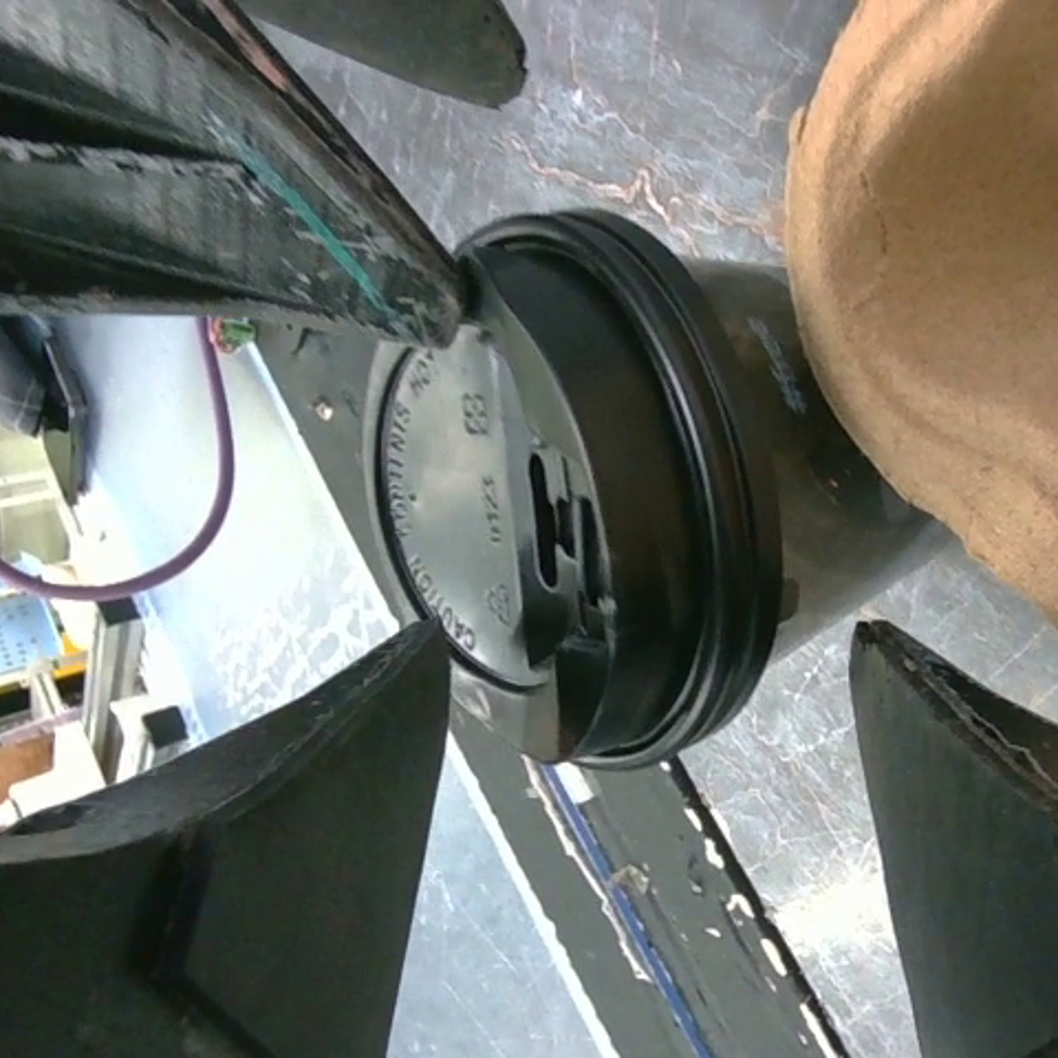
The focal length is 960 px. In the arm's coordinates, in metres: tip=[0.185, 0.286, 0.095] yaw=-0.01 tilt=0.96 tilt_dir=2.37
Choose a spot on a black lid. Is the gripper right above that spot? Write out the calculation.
Black lid: at (569, 461)
Going straight down, the gripper lands at: (649, 639)
Error right in the image ≈ 0.005 m (measured in the arm's xy plane; from this camera angle, the point appears left of the landing spot)
Error up in the image ≈ 0.032 m
Image right, in the arm's axes = (cos(yaw), sin(yaw)) = (cos(-0.01), sin(-0.01)) = (1.000, -0.010)
Image up, in the arm's axes = (-sin(yaw), cos(yaw)) = (0.010, 1.000)
Move = error right * image right + error up * image up = 0.005 * (1.000, -0.010) + 0.032 * (0.010, 1.000) = (0.005, 0.032) m
Target = tip + move = (0.185, 0.286) + (0.005, 0.032) = (0.190, 0.318) m
Length of the move = sqrt(0.005^2 + 0.032^2) = 0.032 m
Lined up (within 0.02 m)? 0.032 >= 0.02, so no
